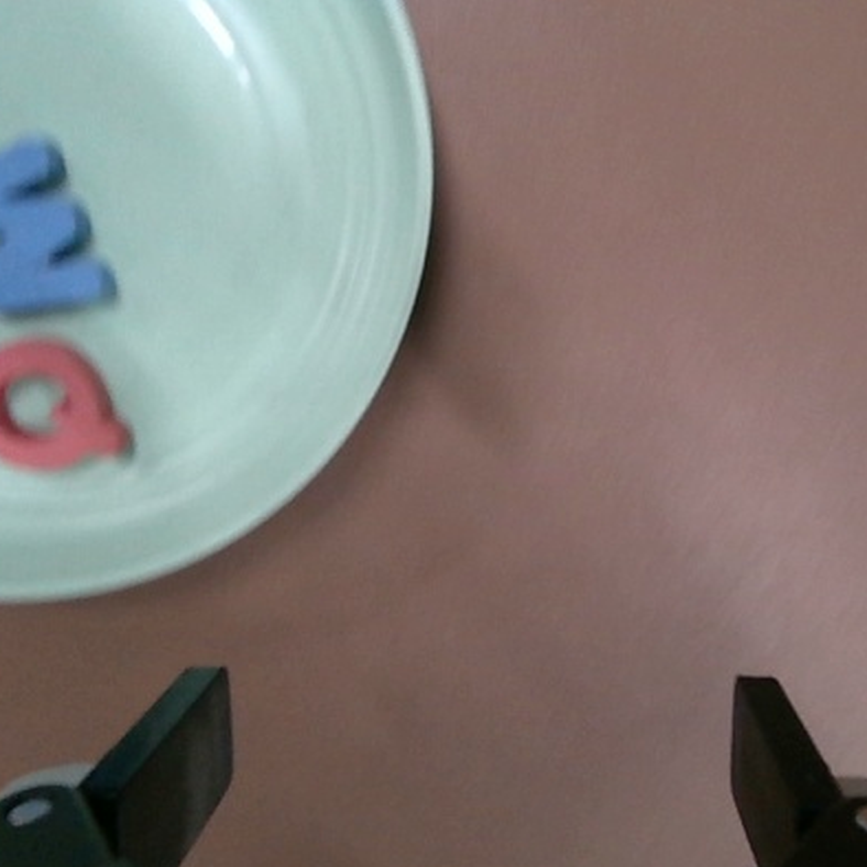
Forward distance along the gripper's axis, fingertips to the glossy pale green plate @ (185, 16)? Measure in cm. Roughly 4.7 cm ahead of the tips.
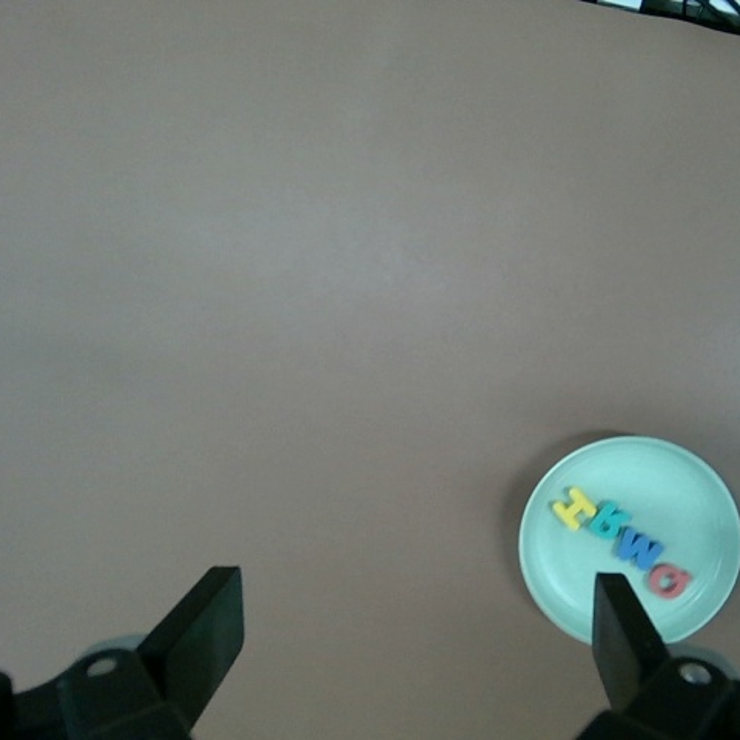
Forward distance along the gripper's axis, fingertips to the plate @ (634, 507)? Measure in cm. Roughly 38.7 cm ahead of the tips.
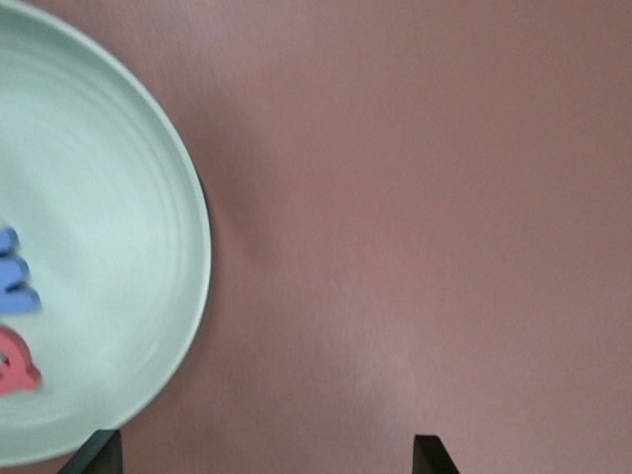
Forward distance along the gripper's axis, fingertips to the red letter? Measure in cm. Roughly 6.6 cm ahead of the tips.
